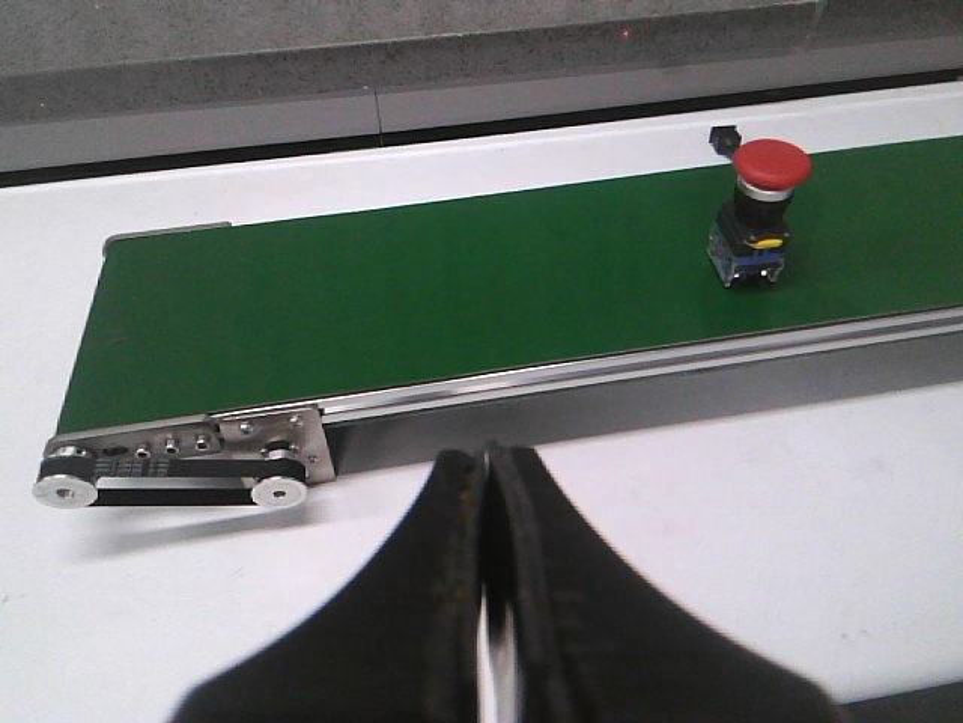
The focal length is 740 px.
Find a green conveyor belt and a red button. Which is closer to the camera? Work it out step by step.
Green conveyor belt: pixel (212, 320), depth ≈ 41.3 cm
Red button: pixel (771, 164), depth ≈ 36.4 cm
Compare the depths: 36.4 < 41.3
Closer: red button
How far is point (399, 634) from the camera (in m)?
0.068
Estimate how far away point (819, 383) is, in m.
0.453
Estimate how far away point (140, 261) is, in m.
0.448
